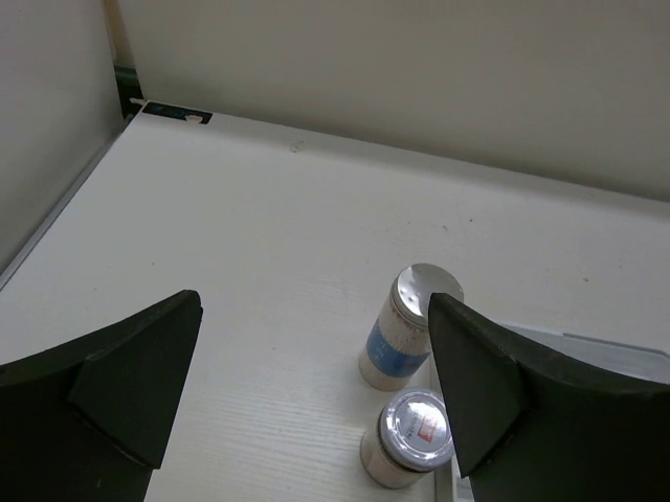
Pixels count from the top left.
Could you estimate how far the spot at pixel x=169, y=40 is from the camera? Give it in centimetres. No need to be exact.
61 cm from the camera.

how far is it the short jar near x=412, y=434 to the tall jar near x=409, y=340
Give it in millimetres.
About 73 mm, straight-line.

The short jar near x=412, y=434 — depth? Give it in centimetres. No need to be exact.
Approximately 31 cm.

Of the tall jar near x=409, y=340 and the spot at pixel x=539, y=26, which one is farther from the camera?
It's the spot at pixel x=539, y=26.

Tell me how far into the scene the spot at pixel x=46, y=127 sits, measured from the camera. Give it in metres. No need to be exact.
The spot at pixel x=46, y=127 sits about 0.53 m away.

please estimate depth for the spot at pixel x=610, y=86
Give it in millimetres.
Close to 576 mm.

